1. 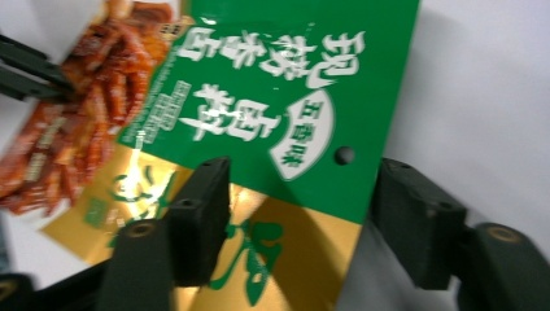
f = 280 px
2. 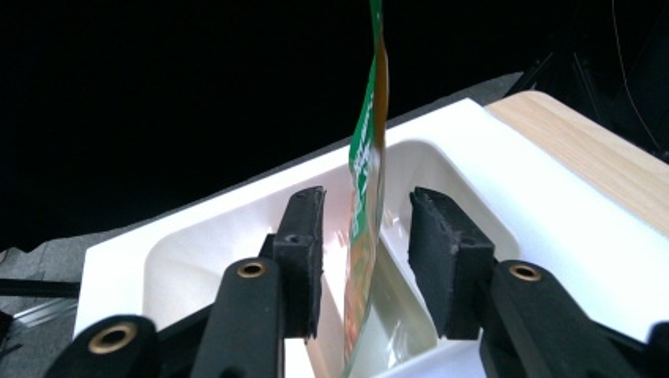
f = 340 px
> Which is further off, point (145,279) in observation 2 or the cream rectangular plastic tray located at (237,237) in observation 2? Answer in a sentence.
It's the cream rectangular plastic tray located at (237,237) in observation 2.
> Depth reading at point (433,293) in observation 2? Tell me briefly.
About 0.085 meters from the camera.
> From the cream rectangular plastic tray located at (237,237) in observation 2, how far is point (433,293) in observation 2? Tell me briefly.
roughly 0.226 meters
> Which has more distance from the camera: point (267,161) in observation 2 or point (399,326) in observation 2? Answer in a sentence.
Point (267,161) in observation 2 is the farther one.
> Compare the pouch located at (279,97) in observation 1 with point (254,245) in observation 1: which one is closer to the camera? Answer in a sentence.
The closer one is point (254,245) in observation 1.
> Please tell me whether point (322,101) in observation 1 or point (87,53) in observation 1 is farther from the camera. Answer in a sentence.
Point (87,53) in observation 1 is further.
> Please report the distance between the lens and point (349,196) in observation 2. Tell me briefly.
Somewhere near 0.297 meters.
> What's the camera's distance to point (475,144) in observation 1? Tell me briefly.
Maybe 0.106 meters.
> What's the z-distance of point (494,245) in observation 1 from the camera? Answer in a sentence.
The camera is 0.056 meters from point (494,245) in observation 1.
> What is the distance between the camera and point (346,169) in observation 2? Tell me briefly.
Looks like 0.278 meters.
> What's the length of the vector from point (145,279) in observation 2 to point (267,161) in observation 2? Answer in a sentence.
They're about 0.988 meters apart.
